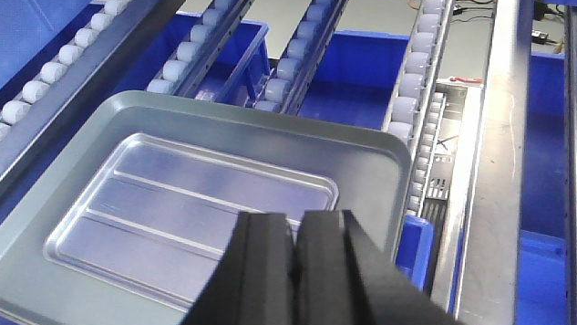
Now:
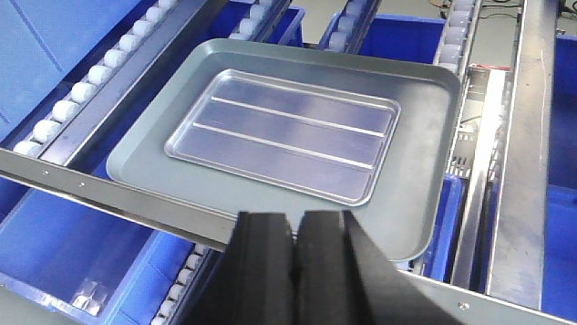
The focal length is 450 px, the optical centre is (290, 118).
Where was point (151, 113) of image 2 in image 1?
[38, 194]
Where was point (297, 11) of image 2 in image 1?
[259, 26]
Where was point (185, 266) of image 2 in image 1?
hidden
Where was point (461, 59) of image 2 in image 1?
[416, 118]
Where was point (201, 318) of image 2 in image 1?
on the gripper
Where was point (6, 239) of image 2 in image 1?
out of view
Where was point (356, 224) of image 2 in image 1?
on the gripper
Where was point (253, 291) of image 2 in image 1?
on the gripper
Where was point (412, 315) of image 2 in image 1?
on the gripper
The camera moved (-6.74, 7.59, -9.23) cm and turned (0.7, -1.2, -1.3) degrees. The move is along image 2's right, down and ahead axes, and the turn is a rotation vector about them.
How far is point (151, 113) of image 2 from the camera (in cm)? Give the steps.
Match in image 1: (38, 194)
Lens distortion: small
Without the rotation = (38, 194) rotated by (-0.7, 1.2, 1.3) degrees = (48, 193)
Disparity in x = 48 - 151 = -103 px
Pixels from centre = 48 - 290 = -242 px
Depth = (focal length × move right - pixels from centre × move ahead) / disparity = (450 × (-6.74) - (-242) × (-9.23)) / (-103) = (-3033 - 2233.66) / (-103) = -5266.66 / (-103) = 51.1 cm
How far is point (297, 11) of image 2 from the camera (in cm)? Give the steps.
Match in image 1: (259, 26)
Lens distortion: small
Without the rotation = (259, 26) rotated by (-0.7, 1.2, 1.3) degrees = (271, 31)
Disparity in x = 271 - 297 = -26 px
Pixels from centre = 271 - 290 = -19 px
Depth = (focal length × move right - pixels from centre × move ahead) / disparity = (450 × (-6.74) - (-19) × (-9.23)) / (-26) = (-3033 - 175.37) / (-26) = -3208.37 / (-26) = 123.4 cm
